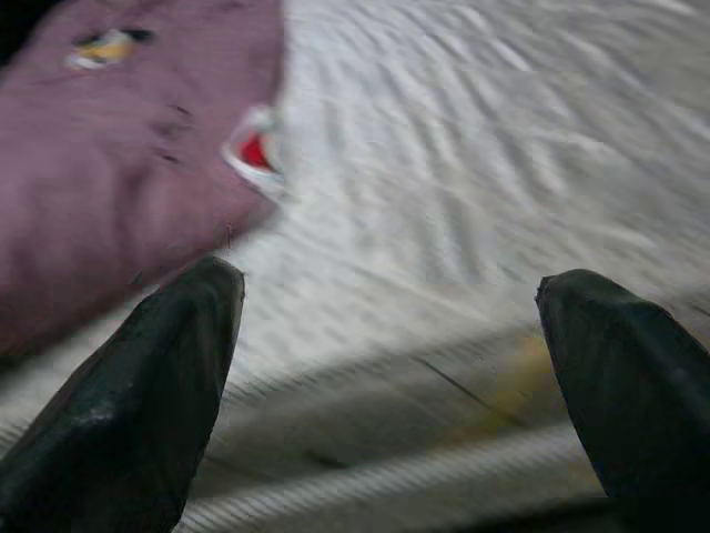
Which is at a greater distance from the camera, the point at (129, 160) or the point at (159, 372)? point at (129, 160)
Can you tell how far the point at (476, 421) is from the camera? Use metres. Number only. 0.253
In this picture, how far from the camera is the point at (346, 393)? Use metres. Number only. 0.243
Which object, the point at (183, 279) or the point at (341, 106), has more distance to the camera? point at (341, 106)
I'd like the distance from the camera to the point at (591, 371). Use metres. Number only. 0.080
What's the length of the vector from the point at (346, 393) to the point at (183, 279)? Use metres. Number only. 0.175
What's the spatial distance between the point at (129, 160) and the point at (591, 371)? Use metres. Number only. 0.321
